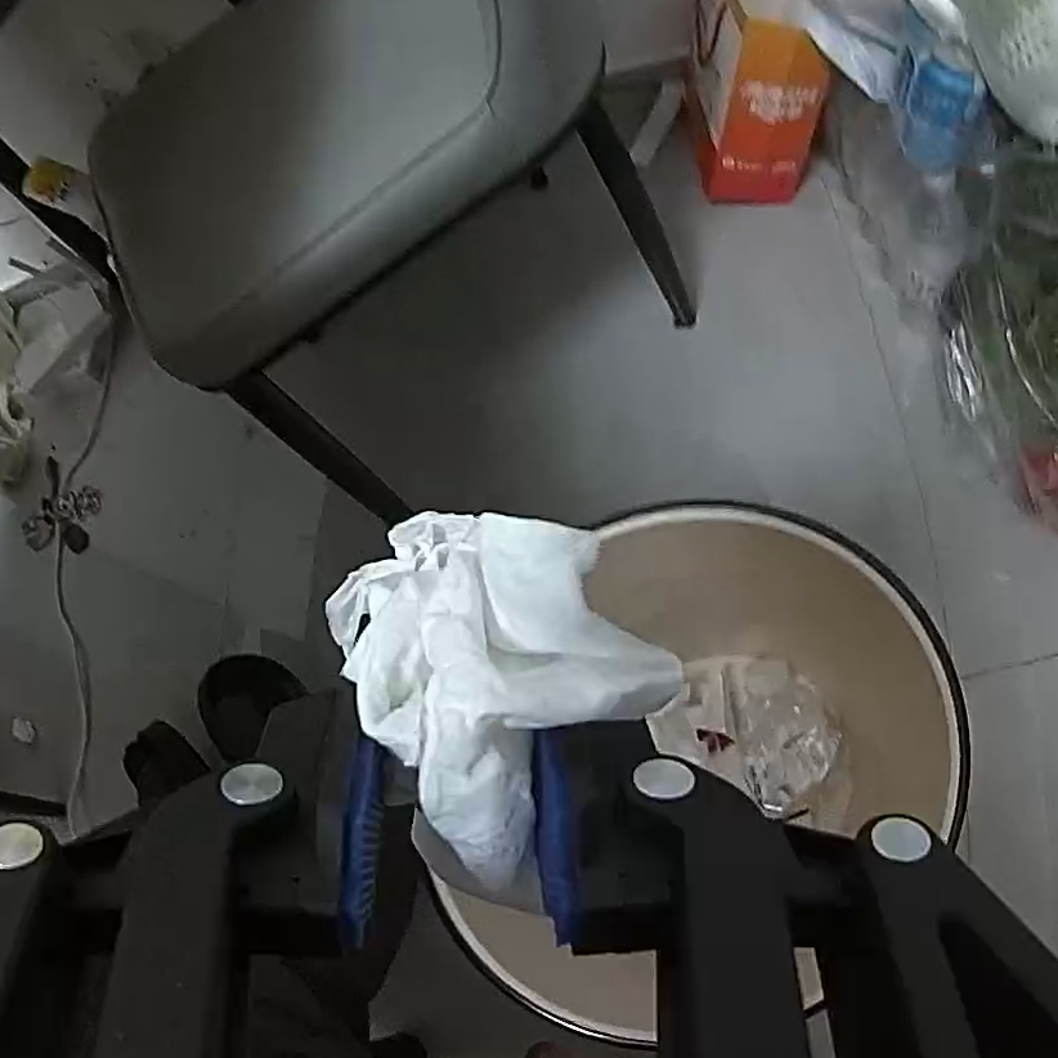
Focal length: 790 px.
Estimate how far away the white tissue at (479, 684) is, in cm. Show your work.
True size ≈ 3.0 cm
Edge pixels: (389, 749), (587, 608)
Apparent size = √((587 − 389)² + (749 − 608)²) = 243 px
Depth = focal length × true size ÷ apparent size = 790 × 3.0 ÷ 243 = 9.8 cm
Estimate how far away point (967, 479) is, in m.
0.669
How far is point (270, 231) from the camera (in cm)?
52.5
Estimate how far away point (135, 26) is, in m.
0.913
